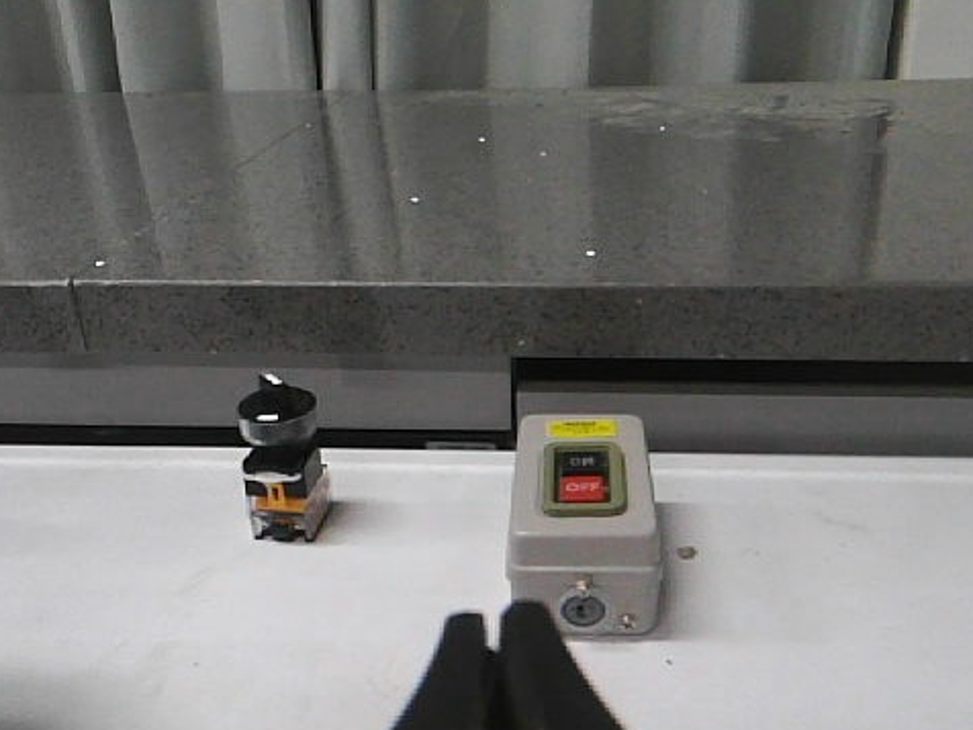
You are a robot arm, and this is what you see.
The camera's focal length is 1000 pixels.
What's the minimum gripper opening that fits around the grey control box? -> roughly 5.5 centimetres
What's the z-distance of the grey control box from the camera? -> roughly 38.1 centimetres
